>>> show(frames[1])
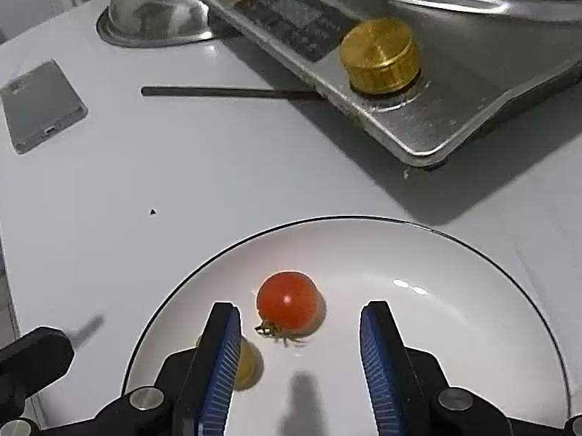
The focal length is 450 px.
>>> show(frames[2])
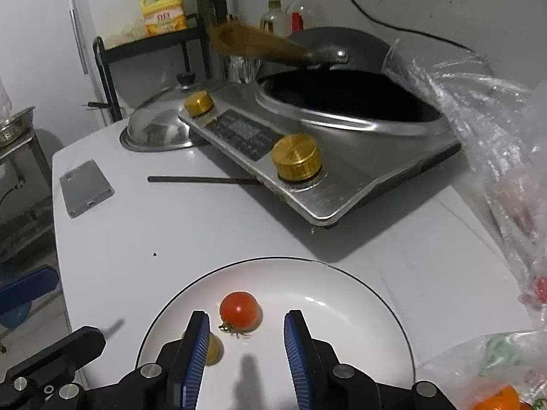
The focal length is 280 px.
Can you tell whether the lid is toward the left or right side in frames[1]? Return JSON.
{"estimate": "left"}
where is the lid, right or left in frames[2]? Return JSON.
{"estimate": "left"}
